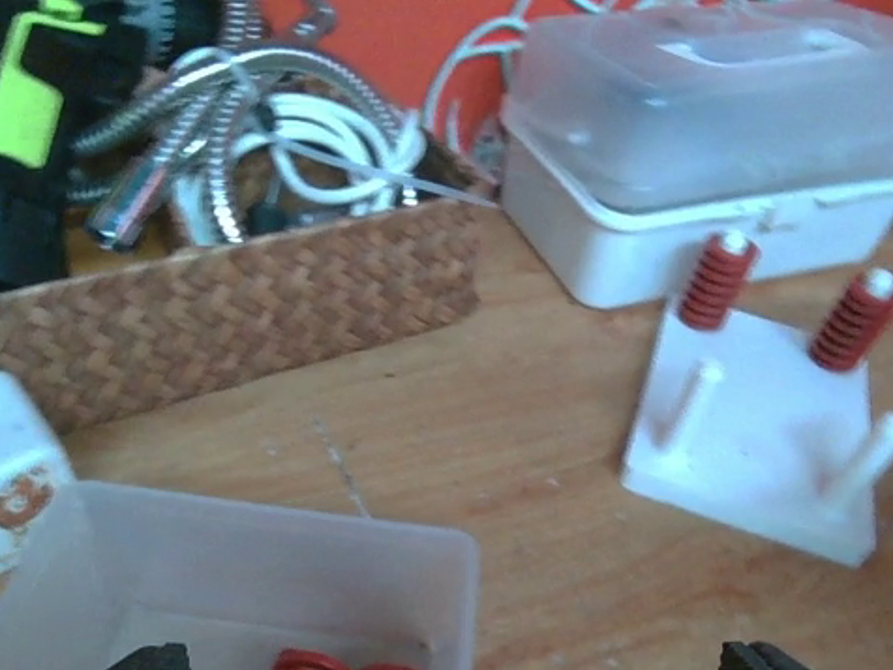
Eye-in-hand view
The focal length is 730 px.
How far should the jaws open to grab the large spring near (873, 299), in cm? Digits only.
2.8
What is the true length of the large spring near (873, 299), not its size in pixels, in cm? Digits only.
6.1
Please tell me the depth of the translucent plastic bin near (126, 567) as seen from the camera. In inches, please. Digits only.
10.9
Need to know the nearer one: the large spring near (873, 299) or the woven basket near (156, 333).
woven basket
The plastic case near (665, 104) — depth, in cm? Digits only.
37.5
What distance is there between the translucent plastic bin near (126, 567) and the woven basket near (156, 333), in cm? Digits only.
11.1
